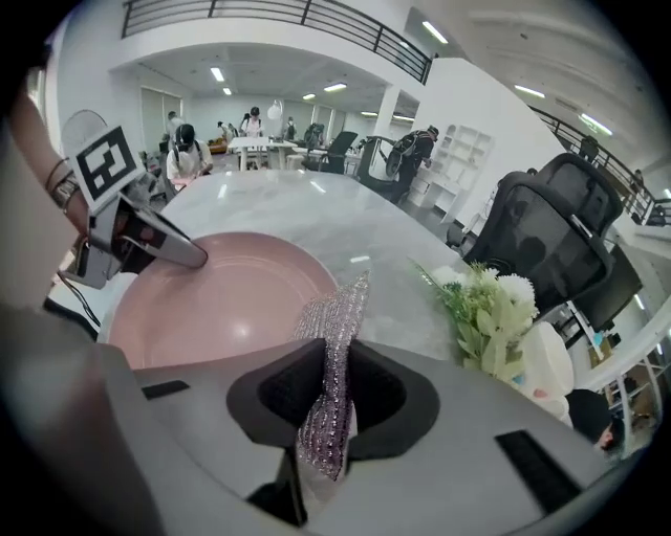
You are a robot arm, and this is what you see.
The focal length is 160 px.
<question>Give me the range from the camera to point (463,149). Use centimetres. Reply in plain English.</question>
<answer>The z-distance from the camera to point (463,149) is 217.2 centimetres.</answer>
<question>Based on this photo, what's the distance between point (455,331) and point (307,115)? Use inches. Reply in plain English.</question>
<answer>The straight-line distance between point (455,331) and point (307,115) is 192.6 inches.</answer>
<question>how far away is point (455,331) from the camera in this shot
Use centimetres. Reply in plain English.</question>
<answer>Point (455,331) lies at roughly 19.1 centimetres from the camera.</answer>
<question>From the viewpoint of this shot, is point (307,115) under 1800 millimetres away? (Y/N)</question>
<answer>N</answer>
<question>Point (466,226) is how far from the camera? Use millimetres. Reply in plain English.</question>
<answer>From the viewpoint of this photo, point (466,226) is 2500 millimetres away.</answer>
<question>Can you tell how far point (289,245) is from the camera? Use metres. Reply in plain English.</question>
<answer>The camera is separated from point (289,245) by 0.210 metres.</answer>
